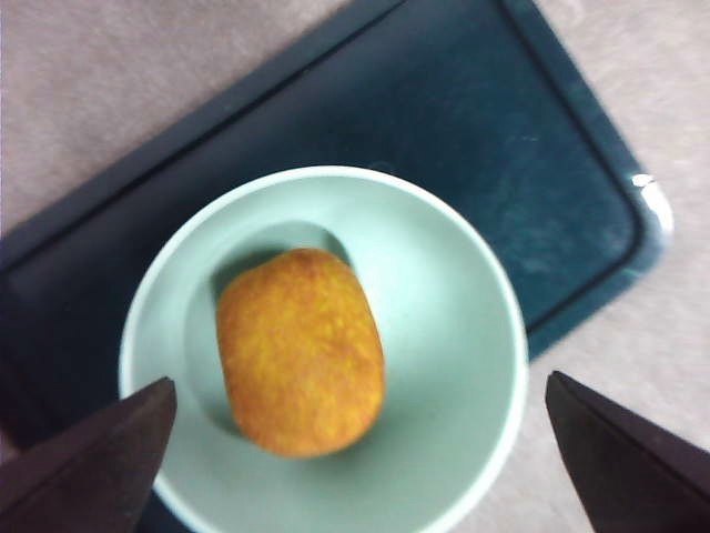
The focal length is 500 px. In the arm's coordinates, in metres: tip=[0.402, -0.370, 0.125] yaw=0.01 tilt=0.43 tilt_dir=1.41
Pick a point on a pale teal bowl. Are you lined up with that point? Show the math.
Pale teal bowl: at (444, 255)
Spot straight below the gripper: (356, 364)
Gap right in the picture ≈ 0.032 m
Gap up in the picture ≈ 0.037 m
Picture right, in the arm's axes = (cos(yaw), sin(yaw)) = (cos(0.01), sin(0.01)) = (1.000, 0.010)
Picture up, in the arm's axes = (-sin(yaw), cos(yaw)) = (-0.010, 1.000)
Move = gap right * picture right + gap up * picture up = 0.032 * (1.000, 0.010) + 0.037 * (-0.010, 1.000) = (0.032, 0.037) m
Goal = tip + move = (0.402, -0.370) + (0.032, 0.037) = (0.434, -0.333) m
Distance to move = sqrt(0.032^2 + 0.037^2) = 0.049 m
Lined up (within 0.02 m)? 0.049 >= 0.02, so no
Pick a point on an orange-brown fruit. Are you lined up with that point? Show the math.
Orange-brown fruit: at (301, 350)
Spot straight below the gripper: (356, 364)
Gap right in the picture ≈ -0.018 m
Gap up in the picture ≈ 0.005 m
Picture right, in the arm's axes = (cos(yaw), sin(yaw)) = (cos(0.01), sin(0.01)) = (1.000, 0.010)
Picture up, in the arm's axes = (-sin(yaw), cos(yaw)) = (-0.010, 1.000)
Move = gap right * picture right + gap up * picture up = -0.018 * (1.000, 0.010) + 0.005 * (-0.010, 1.000) = (-0.018, 0.005) m
Goal = tip + move = (0.402, -0.370) + (-0.018, 0.005) = (0.384, -0.365) m
Distance to move = sqrt((-0.018)^2 + 0.005^2) = 0.019 m
Lined up (within 0.02 m)? 0.019 < 0.02, so yes
